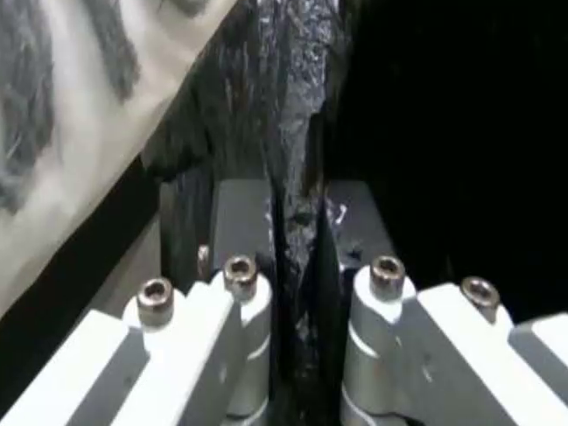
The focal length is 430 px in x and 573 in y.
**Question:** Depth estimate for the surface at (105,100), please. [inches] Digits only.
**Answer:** 9.9

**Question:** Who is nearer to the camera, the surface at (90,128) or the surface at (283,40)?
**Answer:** surface at (283,40)

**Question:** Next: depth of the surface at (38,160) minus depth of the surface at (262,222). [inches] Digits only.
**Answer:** 4.5

